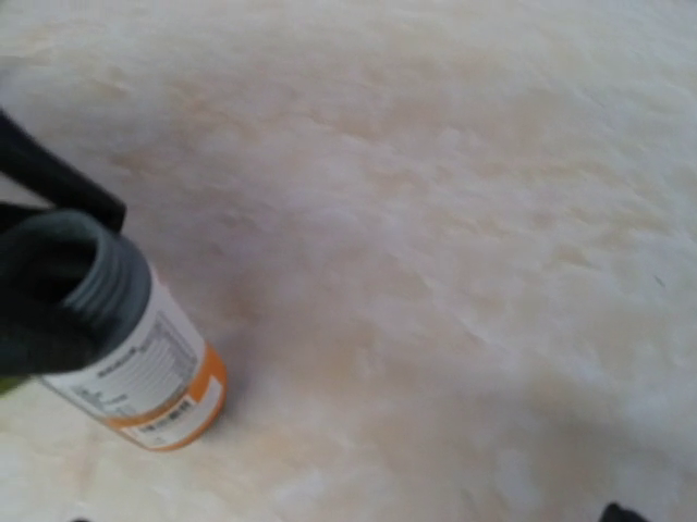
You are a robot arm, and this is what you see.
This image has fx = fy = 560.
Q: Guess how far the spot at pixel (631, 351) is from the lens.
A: About 0.227 m.
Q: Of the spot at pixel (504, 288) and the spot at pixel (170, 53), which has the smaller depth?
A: The spot at pixel (504, 288), by the look of it.
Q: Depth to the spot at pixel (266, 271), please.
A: 0.279 m, roughly.
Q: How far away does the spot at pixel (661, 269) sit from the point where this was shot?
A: The camera is 0.245 m from the spot at pixel (661, 269).
